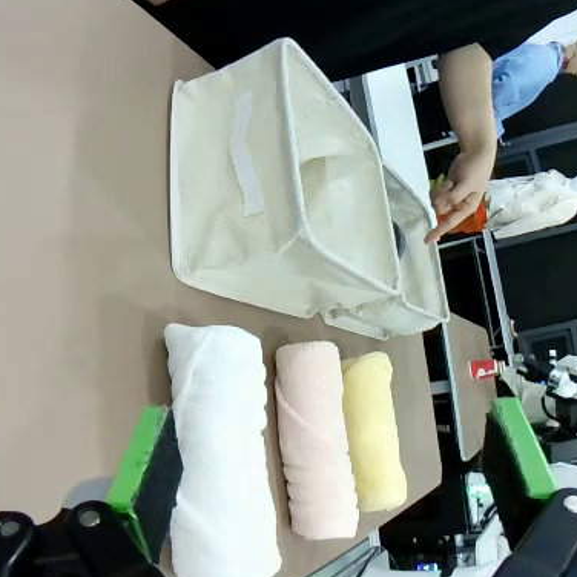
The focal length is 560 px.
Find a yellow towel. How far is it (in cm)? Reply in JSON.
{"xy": [367, 402], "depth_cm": 70.6}
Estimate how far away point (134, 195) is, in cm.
45.5
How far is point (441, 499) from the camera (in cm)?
188.4
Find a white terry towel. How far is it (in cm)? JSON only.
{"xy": [224, 520], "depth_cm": 36.7}
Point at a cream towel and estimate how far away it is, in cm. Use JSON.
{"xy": [310, 372], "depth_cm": 57.7}
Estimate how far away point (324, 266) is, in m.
0.508
